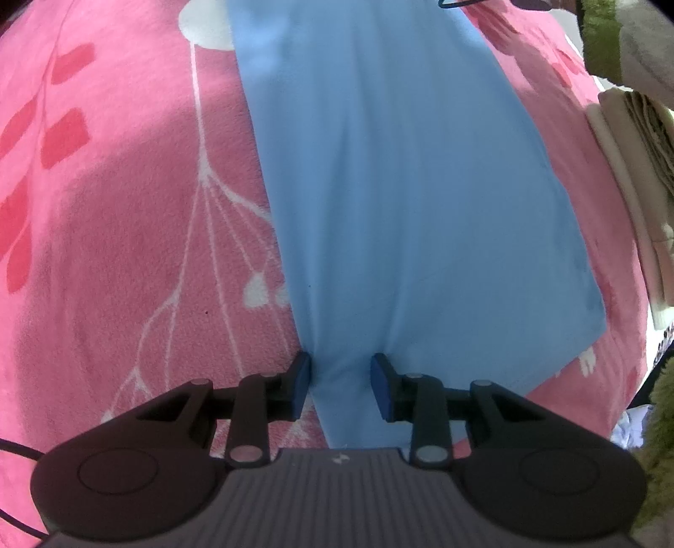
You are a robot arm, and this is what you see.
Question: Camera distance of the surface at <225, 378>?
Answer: 0.137 m

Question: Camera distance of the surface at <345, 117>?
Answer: 0.160 m

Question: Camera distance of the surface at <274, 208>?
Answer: 0.150 m

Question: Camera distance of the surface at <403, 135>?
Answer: 0.169 m

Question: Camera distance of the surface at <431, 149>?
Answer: 0.173 m

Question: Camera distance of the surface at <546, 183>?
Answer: 0.199 m

